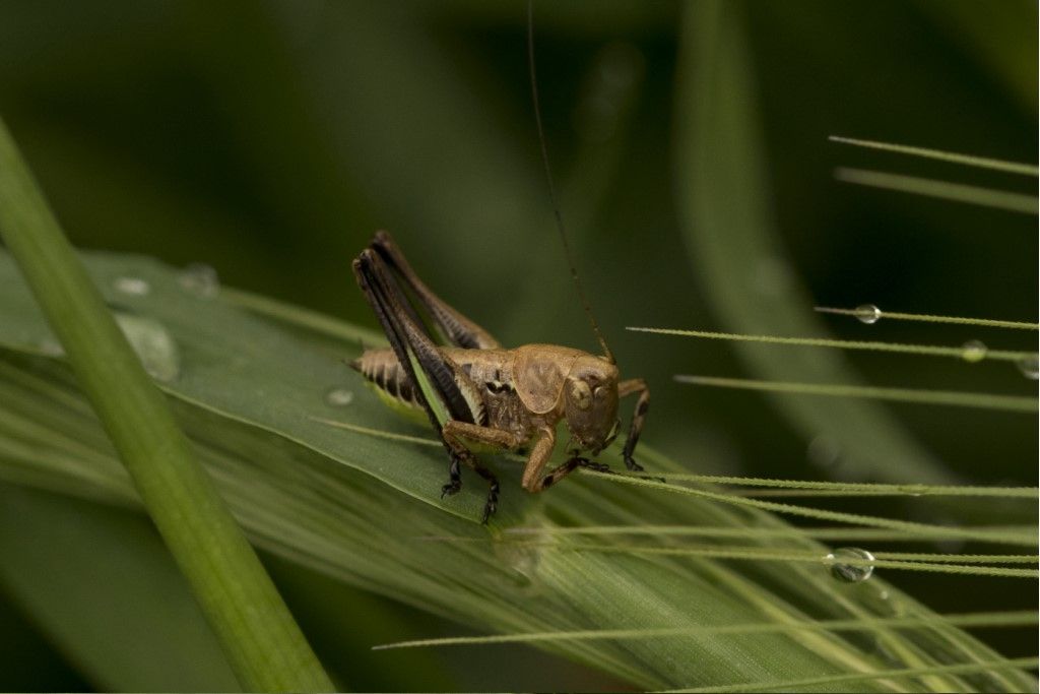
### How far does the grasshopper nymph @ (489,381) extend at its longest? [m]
0.018 meters.

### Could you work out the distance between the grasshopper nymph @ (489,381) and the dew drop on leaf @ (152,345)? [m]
0.018 meters.

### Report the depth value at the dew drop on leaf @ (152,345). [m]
0.075 meters.

